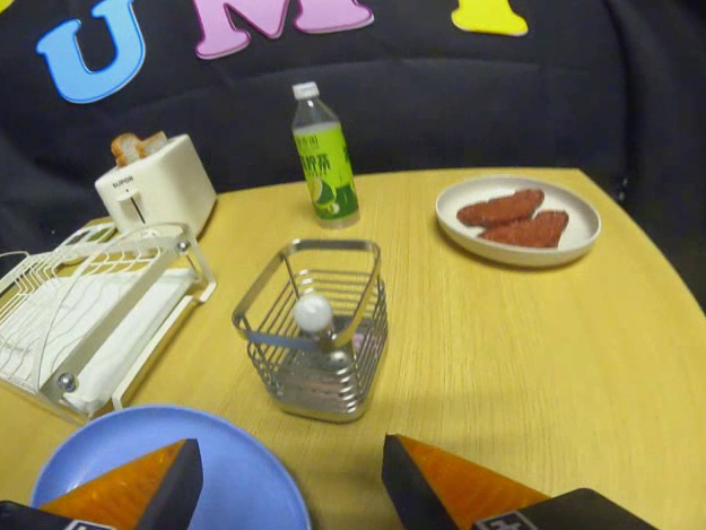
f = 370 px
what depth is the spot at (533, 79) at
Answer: 22.6in
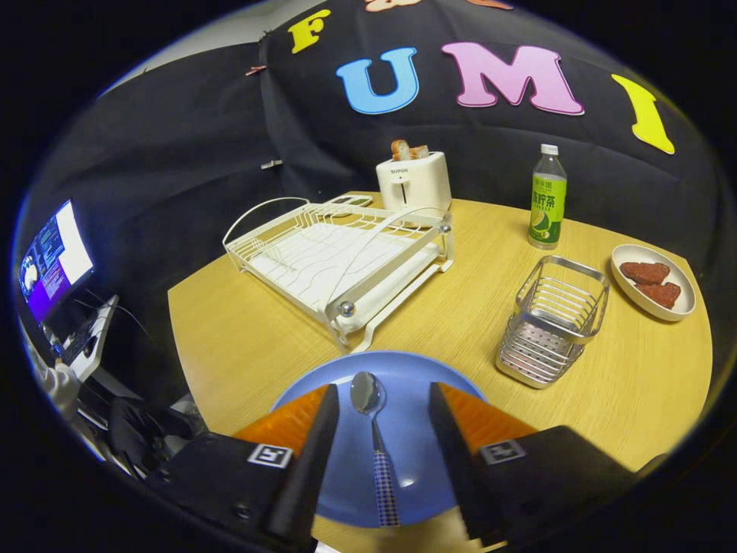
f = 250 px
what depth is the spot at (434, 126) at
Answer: 22.8in
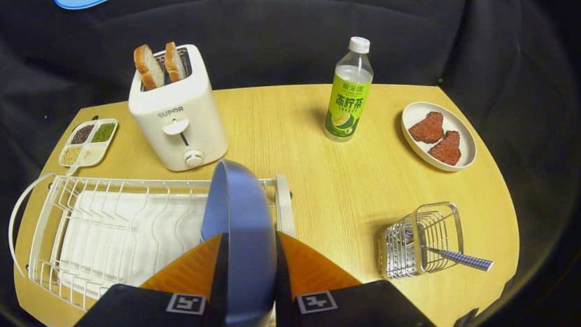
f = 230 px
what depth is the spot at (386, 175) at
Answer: 15.0in
